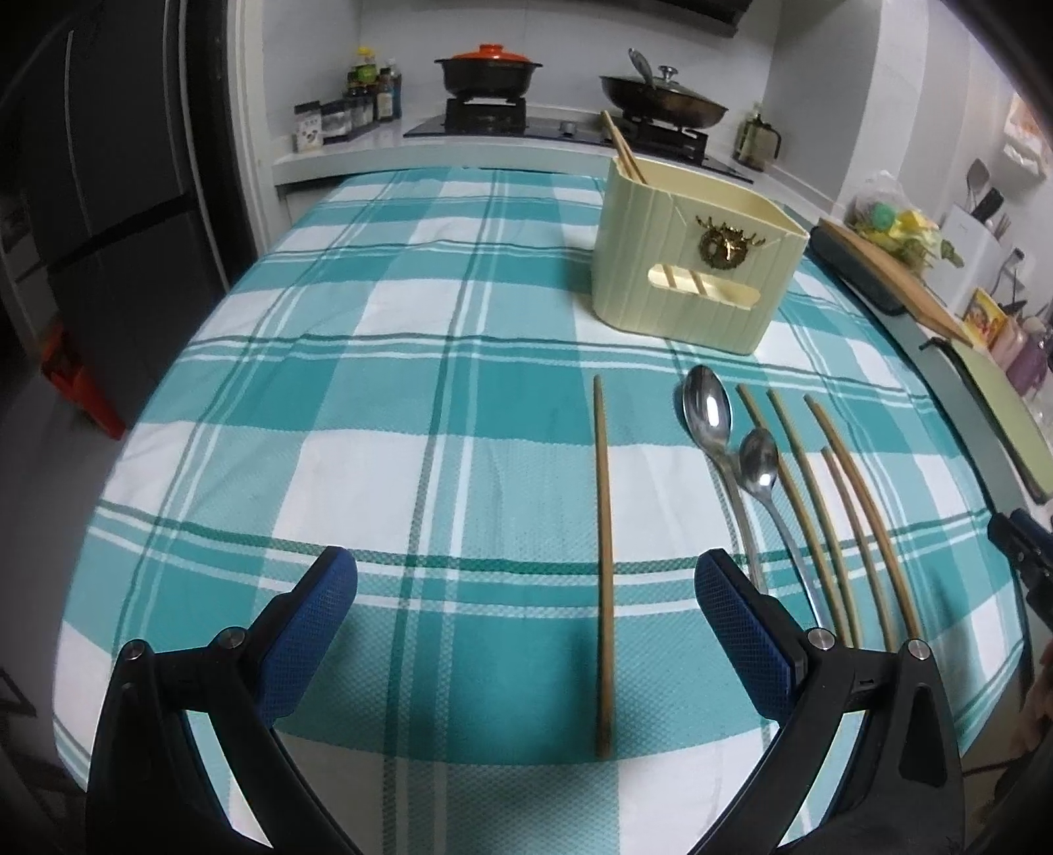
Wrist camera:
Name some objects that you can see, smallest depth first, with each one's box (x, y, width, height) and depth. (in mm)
1. wooden chopstick: [767, 389, 96, 258]; 176 mm
2. silver spoon: [739, 428, 95, 203]; 219 mm
3. wooden chopstick: [737, 385, 112, 257]; 229 mm
4. silver spoon: [682, 365, 85, 228]; 244 mm
5. cream utensil holder: [592, 159, 216, 195]; 256 mm
6. wooden chopstick: [601, 110, 103, 186]; 296 mm
7. gas stove: [404, 99, 349, 84]; 730 mm
8. glass kettle: [734, 104, 49, 68]; 828 mm

